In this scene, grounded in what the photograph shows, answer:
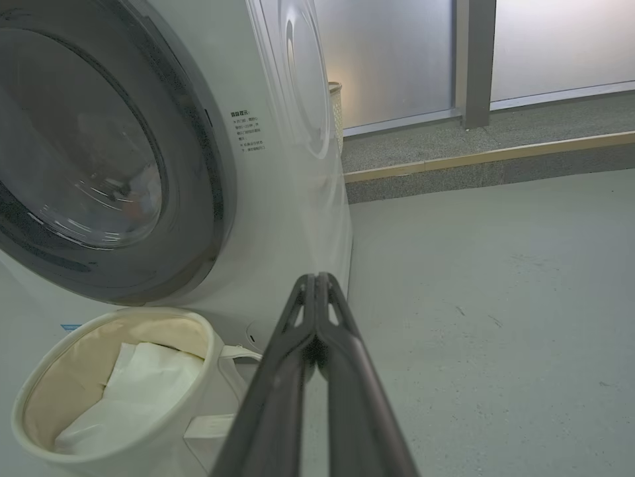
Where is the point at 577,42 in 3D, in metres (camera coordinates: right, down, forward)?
(0.915, -0.689, 1.109)

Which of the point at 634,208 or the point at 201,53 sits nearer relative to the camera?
the point at 201,53

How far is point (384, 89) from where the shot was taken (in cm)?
126.9

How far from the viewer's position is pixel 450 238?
36.04 inches

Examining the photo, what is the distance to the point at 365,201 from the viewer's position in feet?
3.904

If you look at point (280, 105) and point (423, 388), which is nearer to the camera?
point (280, 105)

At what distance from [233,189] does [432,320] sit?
0.500m

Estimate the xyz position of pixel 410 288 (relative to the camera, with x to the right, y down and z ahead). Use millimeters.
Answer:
(221, 120, 787)

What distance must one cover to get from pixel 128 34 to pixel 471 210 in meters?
0.960

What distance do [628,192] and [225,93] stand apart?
113.5 centimetres

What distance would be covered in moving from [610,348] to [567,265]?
0.235 m

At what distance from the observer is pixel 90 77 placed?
1.294ft

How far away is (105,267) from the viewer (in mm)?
508

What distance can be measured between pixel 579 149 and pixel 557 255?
1.511 feet

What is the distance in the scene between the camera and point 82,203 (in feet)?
1.732

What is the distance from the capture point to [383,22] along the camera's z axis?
113.6 centimetres

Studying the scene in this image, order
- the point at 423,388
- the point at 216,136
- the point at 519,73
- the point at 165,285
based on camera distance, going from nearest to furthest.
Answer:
the point at 216,136 < the point at 165,285 < the point at 423,388 < the point at 519,73

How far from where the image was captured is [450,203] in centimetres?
106.3

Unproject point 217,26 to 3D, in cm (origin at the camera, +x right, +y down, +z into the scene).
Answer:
(-10.5, -22.0, 33.4)

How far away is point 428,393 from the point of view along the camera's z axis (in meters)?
0.561

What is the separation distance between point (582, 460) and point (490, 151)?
87.2 centimetres

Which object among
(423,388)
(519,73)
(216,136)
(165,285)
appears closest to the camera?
(216,136)

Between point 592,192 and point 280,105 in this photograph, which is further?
point 592,192
